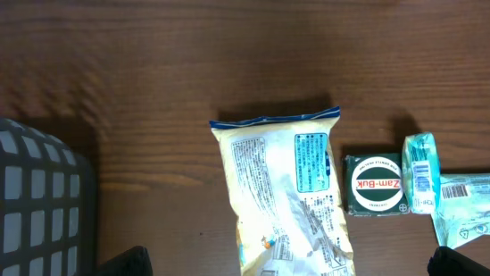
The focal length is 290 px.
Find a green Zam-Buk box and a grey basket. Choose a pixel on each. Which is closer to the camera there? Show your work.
Green Zam-Buk box: at (373, 182), depth ≈ 29.7 cm
Grey basket: at (48, 181), depth ≈ 23.5 cm
Comparison: 23.5 < 29.7
Closer to the camera: grey basket
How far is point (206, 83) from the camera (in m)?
0.34
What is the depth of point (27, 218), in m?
0.21
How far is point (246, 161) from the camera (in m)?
0.29
